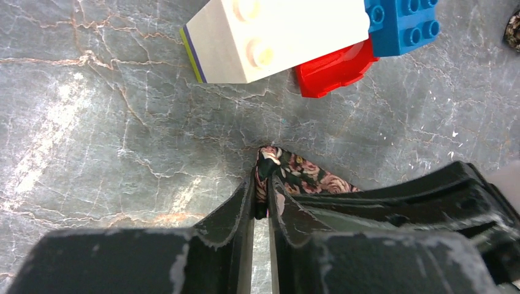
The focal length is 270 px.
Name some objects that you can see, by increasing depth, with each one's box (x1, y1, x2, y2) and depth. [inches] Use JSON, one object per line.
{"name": "white toy block", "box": [181, 0, 370, 83], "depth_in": 3.8}
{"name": "blue toy block", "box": [365, 0, 440, 57], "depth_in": 5.5}
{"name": "red toy block", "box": [296, 37, 379, 98], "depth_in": 7.1}

